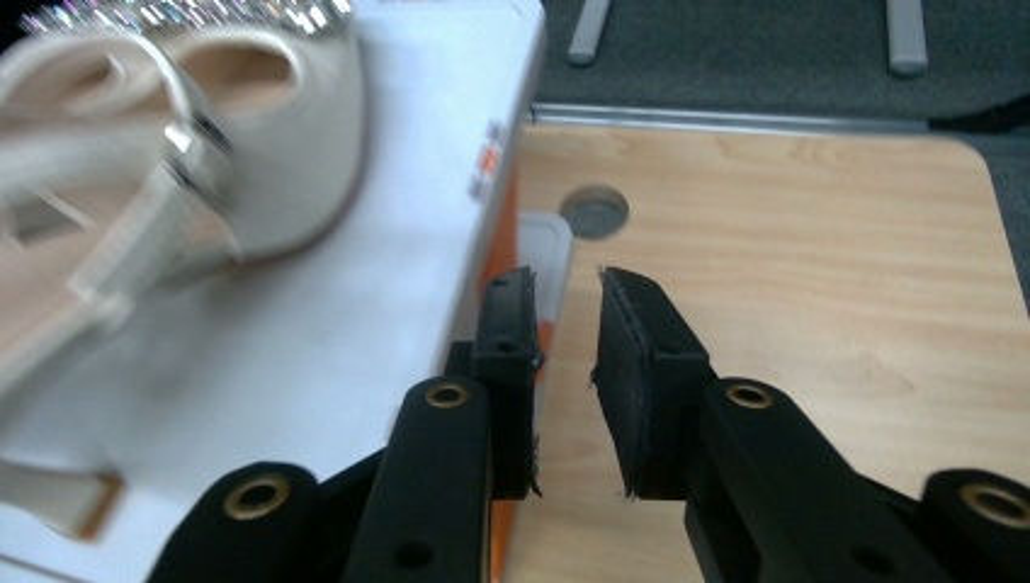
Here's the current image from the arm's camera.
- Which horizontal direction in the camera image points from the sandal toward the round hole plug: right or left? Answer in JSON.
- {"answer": "right"}
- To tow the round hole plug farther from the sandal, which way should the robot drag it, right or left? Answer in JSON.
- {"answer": "right"}
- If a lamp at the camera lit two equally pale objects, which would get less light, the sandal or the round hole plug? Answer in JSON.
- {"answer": "the round hole plug"}
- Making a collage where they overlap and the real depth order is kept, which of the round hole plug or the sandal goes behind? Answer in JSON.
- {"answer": "the round hole plug"}
